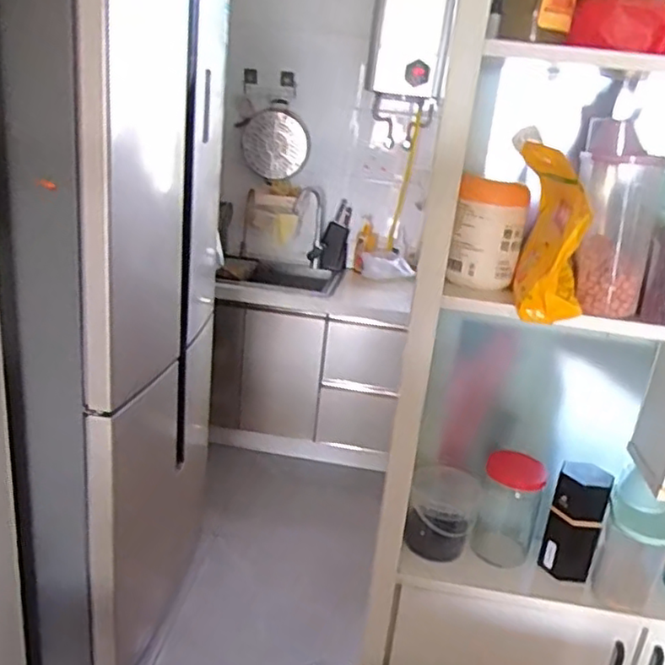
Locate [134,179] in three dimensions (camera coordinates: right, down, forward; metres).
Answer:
(-0.439, -0.340, 1.414)

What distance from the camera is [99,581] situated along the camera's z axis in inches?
58.65

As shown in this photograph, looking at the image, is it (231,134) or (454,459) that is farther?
(231,134)

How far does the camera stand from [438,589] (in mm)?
1029

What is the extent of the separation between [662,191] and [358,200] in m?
1.793

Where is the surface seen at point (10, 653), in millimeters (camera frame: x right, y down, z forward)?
(-714, 712, 1414)

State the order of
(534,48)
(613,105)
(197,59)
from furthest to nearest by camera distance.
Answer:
(197,59) → (613,105) → (534,48)

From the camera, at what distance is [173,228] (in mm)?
1566

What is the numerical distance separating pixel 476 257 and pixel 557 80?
27.8cm

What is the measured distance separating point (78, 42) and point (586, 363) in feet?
3.234

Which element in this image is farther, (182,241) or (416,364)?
(182,241)

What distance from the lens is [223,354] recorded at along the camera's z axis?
97.44 inches

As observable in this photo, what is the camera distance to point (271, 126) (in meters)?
2.432

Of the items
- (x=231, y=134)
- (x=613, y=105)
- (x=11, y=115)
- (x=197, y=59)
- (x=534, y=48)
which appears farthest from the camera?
(x=231, y=134)

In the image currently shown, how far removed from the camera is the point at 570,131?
923mm

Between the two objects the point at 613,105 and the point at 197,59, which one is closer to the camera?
the point at 613,105

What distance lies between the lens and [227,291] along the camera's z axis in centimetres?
239.1

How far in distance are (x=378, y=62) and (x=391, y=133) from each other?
0.885 ft

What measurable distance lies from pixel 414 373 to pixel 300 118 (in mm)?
1760

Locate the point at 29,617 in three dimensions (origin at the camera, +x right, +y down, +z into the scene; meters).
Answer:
(-0.701, 0.658, 1.475)

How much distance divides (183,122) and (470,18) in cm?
81.2

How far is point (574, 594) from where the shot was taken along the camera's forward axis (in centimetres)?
105.3

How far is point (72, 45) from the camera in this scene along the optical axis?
40.41 inches
